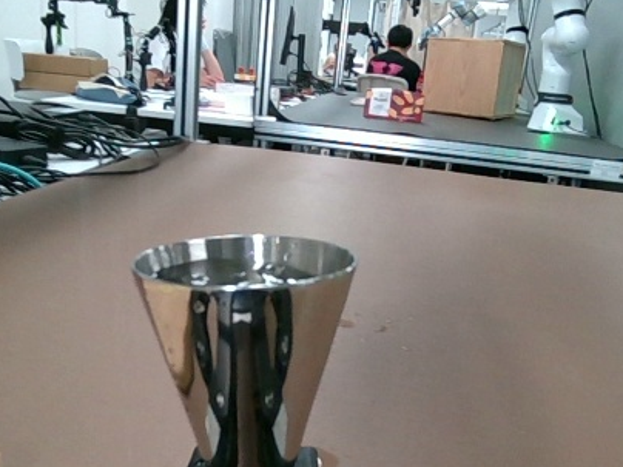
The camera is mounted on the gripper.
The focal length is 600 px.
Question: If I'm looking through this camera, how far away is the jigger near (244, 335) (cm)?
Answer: 10.1 cm.

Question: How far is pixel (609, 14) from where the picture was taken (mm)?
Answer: 2330 mm.

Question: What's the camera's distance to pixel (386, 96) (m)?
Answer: 2.237 m.

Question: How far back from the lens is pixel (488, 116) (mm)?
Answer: 2606 mm.

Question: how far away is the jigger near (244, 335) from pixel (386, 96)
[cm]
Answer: 221.7 cm.

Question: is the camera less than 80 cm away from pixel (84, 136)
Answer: No.

